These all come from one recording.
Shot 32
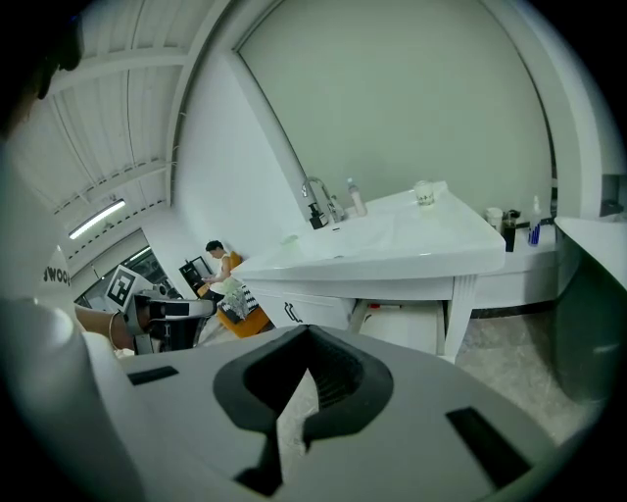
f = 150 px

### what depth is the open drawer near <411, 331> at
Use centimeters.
It's roughly 34.0 cm from the lens.

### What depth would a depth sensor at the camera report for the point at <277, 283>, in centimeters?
Estimated at 57.4 cm.

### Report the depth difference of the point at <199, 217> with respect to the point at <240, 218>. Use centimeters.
The point at <199, 217> is farther by 53.8 cm.

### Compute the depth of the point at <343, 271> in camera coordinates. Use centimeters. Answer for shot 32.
Approximately 30.9 cm.

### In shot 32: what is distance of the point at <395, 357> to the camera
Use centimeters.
Roughly 6.3 cm.

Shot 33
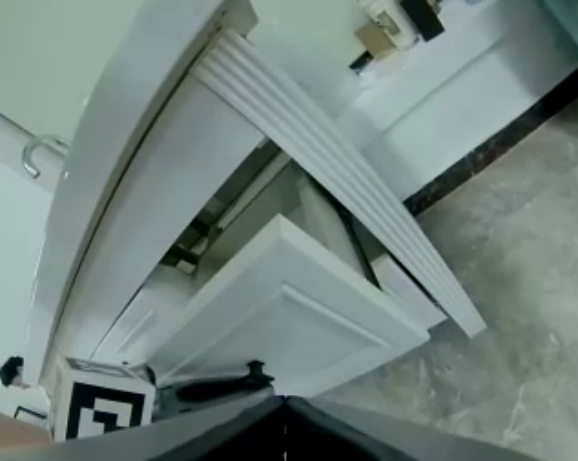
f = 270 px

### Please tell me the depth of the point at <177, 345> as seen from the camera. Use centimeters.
That's 22.8 cm.

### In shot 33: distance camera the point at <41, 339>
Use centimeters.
It's about 37.7 cm away.

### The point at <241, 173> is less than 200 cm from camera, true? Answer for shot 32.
Yep.

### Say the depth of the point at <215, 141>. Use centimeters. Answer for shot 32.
About 98.0 cm from the camera.

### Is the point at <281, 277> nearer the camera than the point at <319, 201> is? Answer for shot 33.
Yep.

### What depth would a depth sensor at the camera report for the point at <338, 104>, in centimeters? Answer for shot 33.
71.6 cm or so.

